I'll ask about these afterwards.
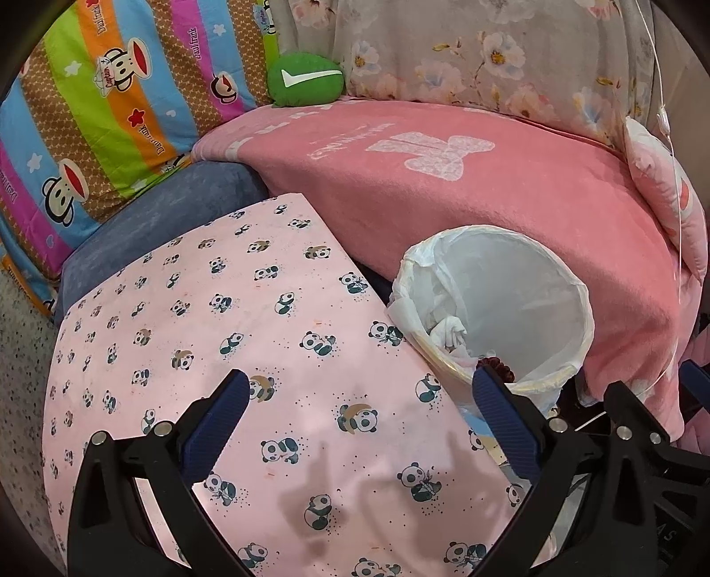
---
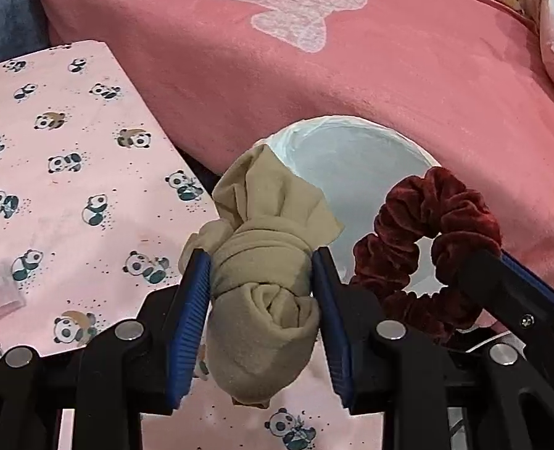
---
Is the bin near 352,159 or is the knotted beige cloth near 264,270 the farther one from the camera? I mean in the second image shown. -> The bin.
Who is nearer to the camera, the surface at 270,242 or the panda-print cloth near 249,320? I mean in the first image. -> The panda-print cloth near 249,320.
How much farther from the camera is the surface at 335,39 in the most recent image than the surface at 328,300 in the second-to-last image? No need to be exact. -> 16cm.
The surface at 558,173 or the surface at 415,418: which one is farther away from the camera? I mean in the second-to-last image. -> The surface at 558,173.
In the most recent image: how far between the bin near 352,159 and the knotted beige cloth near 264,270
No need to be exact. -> 37cm.
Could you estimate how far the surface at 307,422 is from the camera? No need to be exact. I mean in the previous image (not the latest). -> 22cm.
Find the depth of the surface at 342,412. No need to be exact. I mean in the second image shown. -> 26cm.
